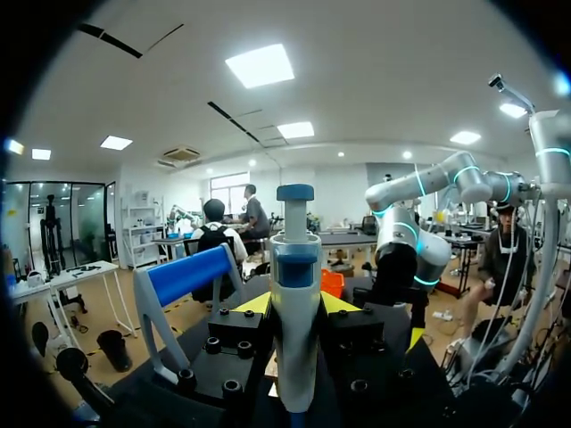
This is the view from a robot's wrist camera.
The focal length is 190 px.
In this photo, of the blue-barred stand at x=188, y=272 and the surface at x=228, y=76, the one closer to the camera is the blue-barred stand at x=188, y=272.
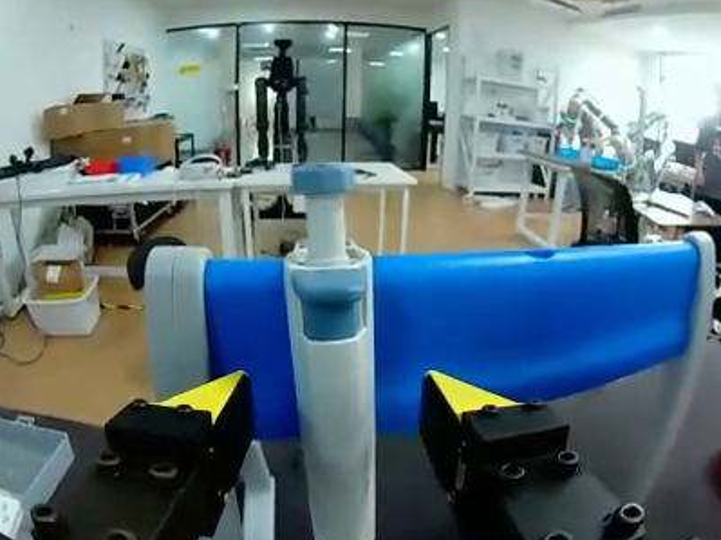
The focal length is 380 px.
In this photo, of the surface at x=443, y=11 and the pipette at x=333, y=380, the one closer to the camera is the pipette at x=333, y=380.
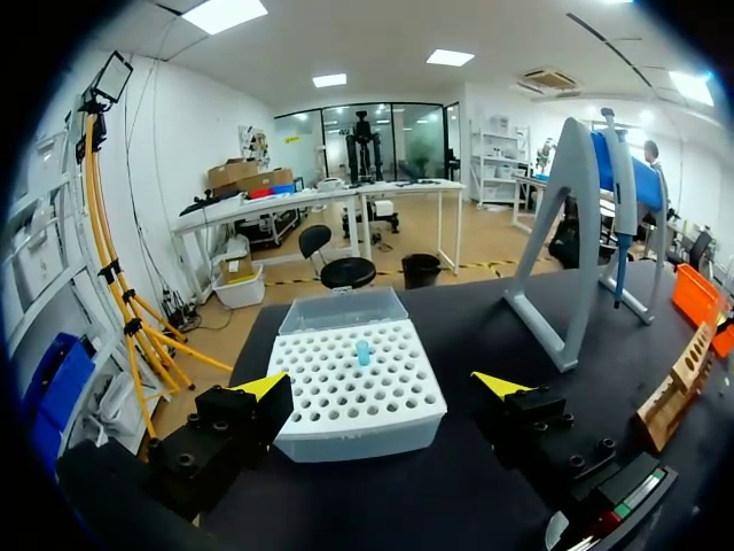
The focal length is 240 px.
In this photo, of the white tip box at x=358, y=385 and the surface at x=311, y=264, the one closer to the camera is the white tip box at x=358, y=385.
